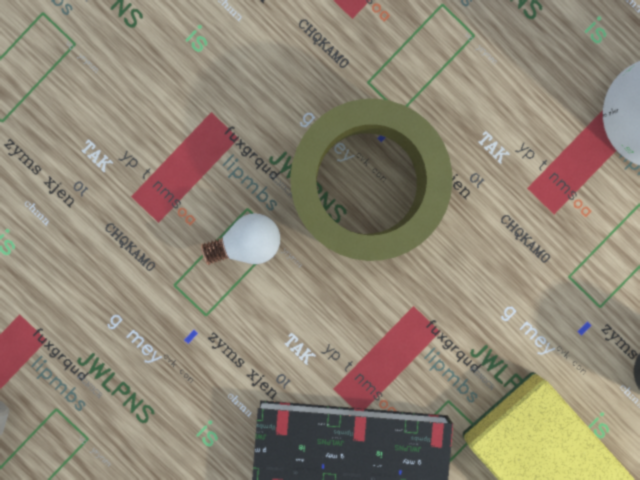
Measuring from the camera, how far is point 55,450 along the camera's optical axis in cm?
50.8

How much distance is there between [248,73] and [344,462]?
0.298m

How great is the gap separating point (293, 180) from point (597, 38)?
0.840ft

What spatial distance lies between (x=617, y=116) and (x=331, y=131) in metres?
0.205

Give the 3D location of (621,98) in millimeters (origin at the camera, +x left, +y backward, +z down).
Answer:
(-211, -465, -99)

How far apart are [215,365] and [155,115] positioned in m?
0.195

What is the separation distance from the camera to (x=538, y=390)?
1.567 ft

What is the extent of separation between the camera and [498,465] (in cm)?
47.9

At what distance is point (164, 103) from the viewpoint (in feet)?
1.641

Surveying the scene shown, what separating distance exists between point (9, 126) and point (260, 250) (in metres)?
0.216

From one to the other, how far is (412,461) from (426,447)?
0.048ft

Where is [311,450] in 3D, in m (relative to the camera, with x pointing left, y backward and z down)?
(0.006, -0.486, 0.154)

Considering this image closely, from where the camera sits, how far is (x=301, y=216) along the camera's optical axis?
0.455m

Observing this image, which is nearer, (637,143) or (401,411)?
(637,143)

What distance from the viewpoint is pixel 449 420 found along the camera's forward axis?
494mm

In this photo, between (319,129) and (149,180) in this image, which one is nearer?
(319,129)

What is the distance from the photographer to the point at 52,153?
0.501 m

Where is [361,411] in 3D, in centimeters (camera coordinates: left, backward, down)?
(-3.2, -50.6, 13.1)

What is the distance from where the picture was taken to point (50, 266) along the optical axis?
1.654ft

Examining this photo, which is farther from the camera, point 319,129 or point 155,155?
point 155,155

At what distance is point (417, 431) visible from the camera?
1.594 feet
